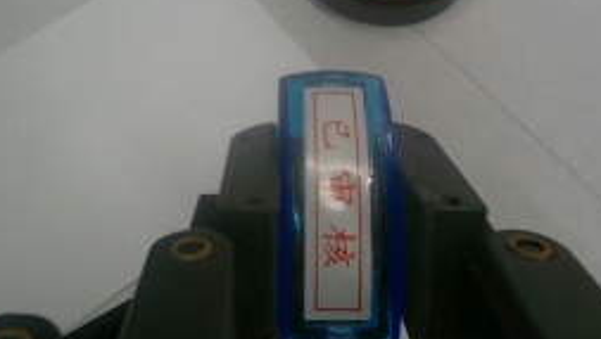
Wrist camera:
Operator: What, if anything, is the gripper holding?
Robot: The gripper is holding a blue stamp with a white label on it.
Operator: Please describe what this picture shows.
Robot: The picture shows a dark gripper around a translucent blue object with a white label bearing red Chinese characters, above a pale surface, with part of a dark rounded object at the top edge.
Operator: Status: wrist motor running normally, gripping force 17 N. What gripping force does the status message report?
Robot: 17 N
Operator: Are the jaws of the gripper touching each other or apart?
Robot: The jaws of the gripper are apart.
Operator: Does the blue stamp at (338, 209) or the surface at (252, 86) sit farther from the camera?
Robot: The surface at (252, 86).
